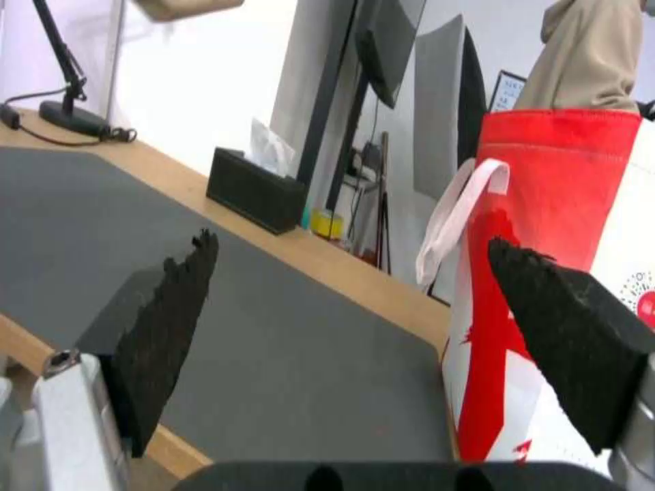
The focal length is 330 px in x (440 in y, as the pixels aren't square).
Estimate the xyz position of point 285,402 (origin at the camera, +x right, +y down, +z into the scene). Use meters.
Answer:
(-0.045, 0.125, 0.353)

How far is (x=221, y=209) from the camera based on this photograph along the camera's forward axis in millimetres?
777

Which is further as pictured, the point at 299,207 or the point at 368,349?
the point at 299,207

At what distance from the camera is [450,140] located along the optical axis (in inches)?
66.10

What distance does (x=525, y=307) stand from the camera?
10.8 centimetres

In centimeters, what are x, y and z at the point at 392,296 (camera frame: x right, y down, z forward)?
(14.5, 8.3, 73.8)

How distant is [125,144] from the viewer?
911mm

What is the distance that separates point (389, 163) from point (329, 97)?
82.22 inches

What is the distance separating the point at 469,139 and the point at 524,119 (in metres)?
1.644

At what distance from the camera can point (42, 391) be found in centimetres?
6.5

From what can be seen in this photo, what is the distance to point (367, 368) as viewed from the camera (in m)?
0.458

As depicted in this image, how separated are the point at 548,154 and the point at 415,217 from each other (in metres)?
2.812

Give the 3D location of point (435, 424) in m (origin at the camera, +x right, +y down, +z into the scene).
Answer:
(0.136, 0.168, 0.414)

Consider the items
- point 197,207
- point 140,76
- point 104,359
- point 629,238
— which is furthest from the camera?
point 140,76

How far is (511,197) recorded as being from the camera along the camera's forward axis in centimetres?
28.1

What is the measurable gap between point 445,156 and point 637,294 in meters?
1.611

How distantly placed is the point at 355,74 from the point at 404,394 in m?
1.205

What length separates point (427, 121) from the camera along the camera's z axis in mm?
1875

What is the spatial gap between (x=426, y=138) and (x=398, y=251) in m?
1.264

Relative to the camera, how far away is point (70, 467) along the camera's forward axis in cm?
5.5

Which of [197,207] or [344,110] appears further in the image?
[344,110]

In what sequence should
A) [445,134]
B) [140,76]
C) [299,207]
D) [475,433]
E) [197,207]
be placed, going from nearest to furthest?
1. [475,433]
2. [197,207]
3. [299,207]
4. [140,76]
5. [445,134]
